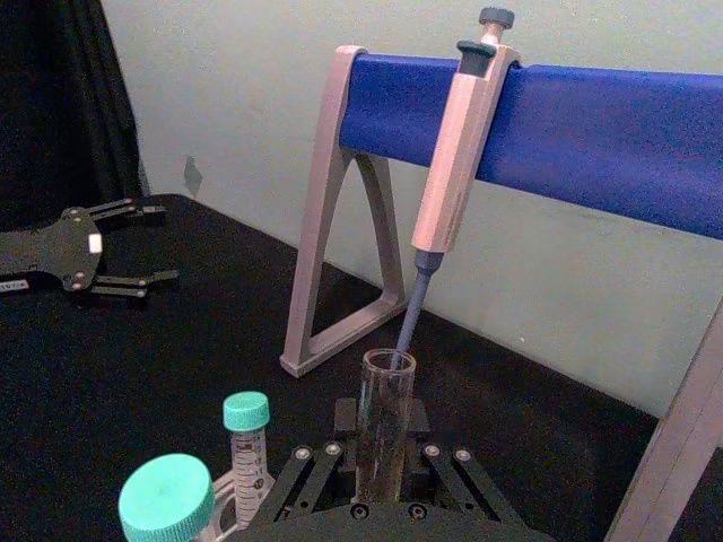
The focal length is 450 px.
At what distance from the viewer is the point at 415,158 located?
30.1 centimetres

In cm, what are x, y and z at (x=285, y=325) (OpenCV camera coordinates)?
(-8.0, 5.9, 48.3)

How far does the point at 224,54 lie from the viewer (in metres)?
0.61

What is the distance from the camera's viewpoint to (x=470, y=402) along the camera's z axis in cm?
38.6

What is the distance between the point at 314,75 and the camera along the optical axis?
50.7cm

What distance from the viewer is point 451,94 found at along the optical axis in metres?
0.24

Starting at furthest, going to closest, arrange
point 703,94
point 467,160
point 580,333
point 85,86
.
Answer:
point 85,86 > point 580,333 > point 467,160 > point 703,94

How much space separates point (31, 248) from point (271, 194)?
1.182ft

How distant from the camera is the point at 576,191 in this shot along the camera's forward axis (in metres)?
0.24

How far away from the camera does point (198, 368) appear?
1.383 feet

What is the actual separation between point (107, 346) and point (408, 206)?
345 millimetres

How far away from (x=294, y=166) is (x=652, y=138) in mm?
451

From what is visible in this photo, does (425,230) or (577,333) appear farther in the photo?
(577,333)

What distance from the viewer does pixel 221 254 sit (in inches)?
24.56

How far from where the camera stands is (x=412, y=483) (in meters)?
0.14

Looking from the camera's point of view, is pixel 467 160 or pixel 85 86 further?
pixel 85 86

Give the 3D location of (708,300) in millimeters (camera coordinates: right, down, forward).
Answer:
(258, 22, 324)

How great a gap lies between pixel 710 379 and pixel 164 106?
32.80 inches

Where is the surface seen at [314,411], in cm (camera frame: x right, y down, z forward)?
(-3.7, 11.9, 37.6)

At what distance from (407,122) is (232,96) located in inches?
16.50

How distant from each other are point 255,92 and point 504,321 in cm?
42.9

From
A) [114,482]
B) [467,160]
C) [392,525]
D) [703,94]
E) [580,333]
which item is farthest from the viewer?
[580,333]

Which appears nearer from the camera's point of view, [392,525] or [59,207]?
[392,525]
